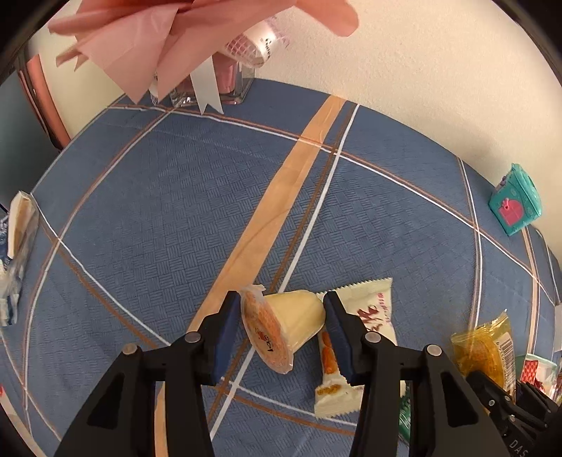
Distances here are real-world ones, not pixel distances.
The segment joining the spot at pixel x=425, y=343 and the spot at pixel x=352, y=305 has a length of 87 mm.
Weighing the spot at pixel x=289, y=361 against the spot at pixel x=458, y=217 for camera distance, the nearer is the spot at pixel x=289, y=361.
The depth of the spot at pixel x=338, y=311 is 89 mm.
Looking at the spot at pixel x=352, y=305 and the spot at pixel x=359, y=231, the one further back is the spot at pixel x=359, y=231.
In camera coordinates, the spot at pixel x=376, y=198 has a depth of 185 mm.
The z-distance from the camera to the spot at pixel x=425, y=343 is 131 mm.
